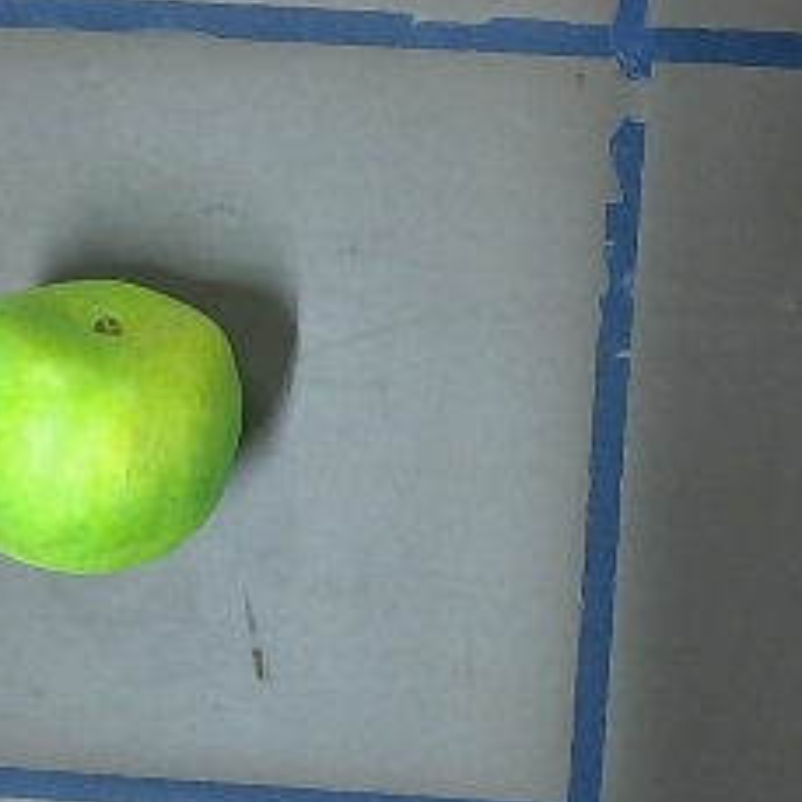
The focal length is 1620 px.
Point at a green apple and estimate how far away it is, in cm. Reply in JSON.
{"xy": [92, 393], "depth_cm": 41.2}
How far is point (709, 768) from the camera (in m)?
0.49
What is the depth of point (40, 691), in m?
0.50
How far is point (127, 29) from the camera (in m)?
0.47
